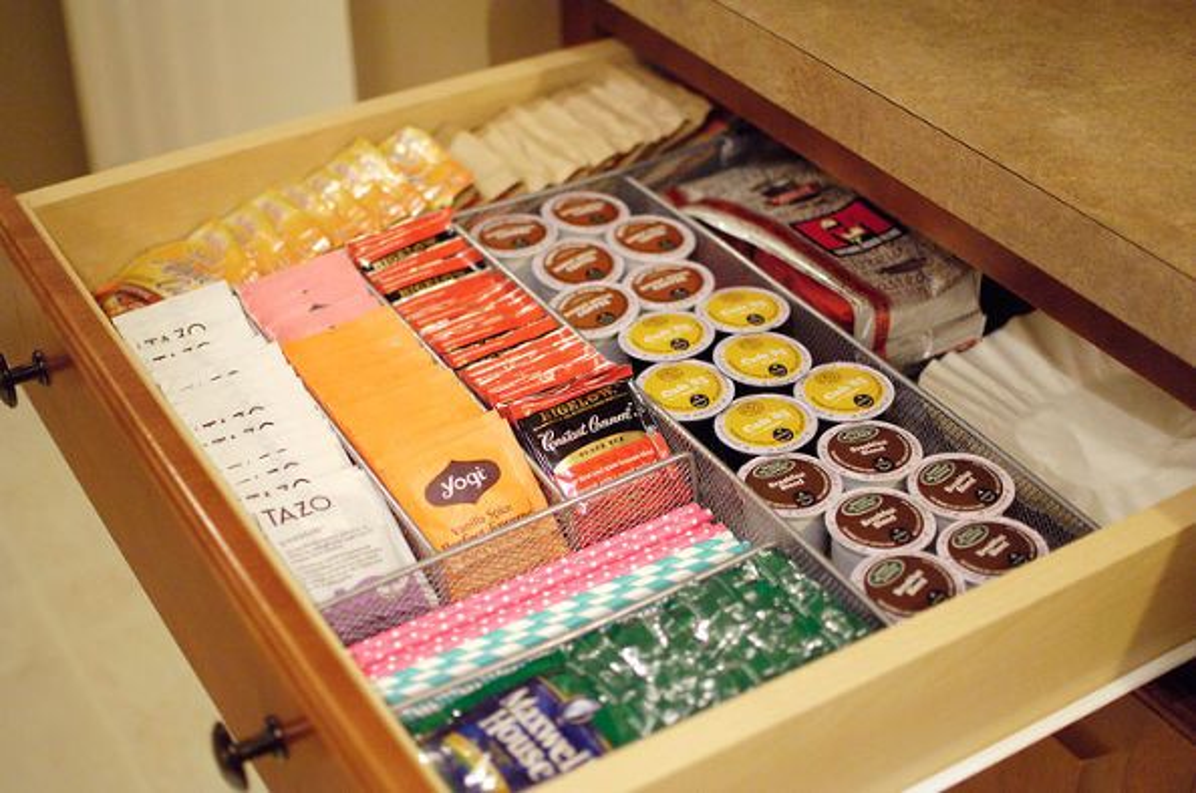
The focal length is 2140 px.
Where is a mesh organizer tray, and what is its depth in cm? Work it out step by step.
Position in the image: (804, 327)
Edges: (580, 182), (1088, 532)
Span in the image = sqrt((1088 - 580)^2 + (532 - 182)^2) = 617 px
True span ≈ 31.2 cm
Distance from the camera = focal length * true span / span in the image = 2140 * 31.2 / 617 = 108.2 cm
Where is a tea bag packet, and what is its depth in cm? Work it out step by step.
Position in the image: (335, 534)
Edges: (254, 512), (413, 556)
Span in the image = sqrt((413 - 254)^2 + (556 - 512)^2) = 165 px
True span ≈ 7.7 cm
Distance from the camera = focal length * true span / span in the image = 2140 * 7.7 / 165 = 99.9 cm
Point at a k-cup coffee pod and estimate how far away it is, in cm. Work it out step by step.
Position in the image: (989, 548)
Edges: (937, 550), (1045, 544)
Span in the image = sqrt((1045 - 937)^2 + (550 - 544)^2) = 108 px
True span ≈ 5.0 cm
Distance from the camera = focal length * true span / span in the image = 2140 * 5.0 / 108 = 99.1 cm
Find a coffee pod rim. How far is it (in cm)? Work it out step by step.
Position in the image: (899, 554)
Edges: (850, 580), (961, 576)
Span in the image = sqrt((961 - 850)^2 + (580 - 576)^2) = 111 px
True span ≈ 5.0 cm
Distance from the camera = focal length * true span / span in the image = 2140 * 5.0 / 111 = 96.4 cm
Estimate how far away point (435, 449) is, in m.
1.037
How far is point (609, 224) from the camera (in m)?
1.222
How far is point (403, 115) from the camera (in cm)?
126.1
